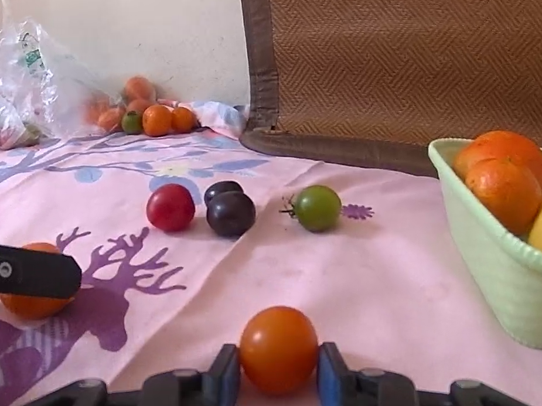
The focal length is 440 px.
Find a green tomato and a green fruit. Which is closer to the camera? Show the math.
Green tomato: pixel (315, 207), depth ≈ 26.0 cm
Green fruit: pixel (133, 119), depth ≈ 48.8 cm
Compare the depths: 26.0 < 48.8
Answer: green tomato
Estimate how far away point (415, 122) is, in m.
0.430
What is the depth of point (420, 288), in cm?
21.2
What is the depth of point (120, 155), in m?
0.416
